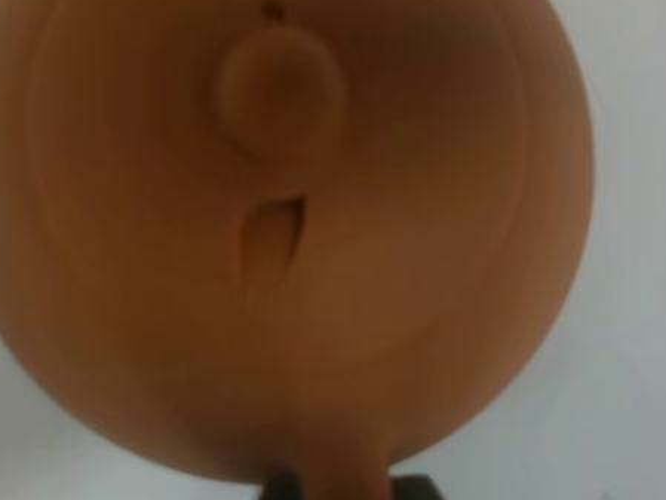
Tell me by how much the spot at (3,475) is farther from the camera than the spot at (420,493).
by 4.2 inches
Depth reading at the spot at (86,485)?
9.3 inches, roughly.
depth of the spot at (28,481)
The camera is 8.7 inches from the spot at (28,481).
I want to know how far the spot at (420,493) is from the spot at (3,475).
Around 5.6 inches.
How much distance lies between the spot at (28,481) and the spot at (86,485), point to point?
Just about 0.7 inches.
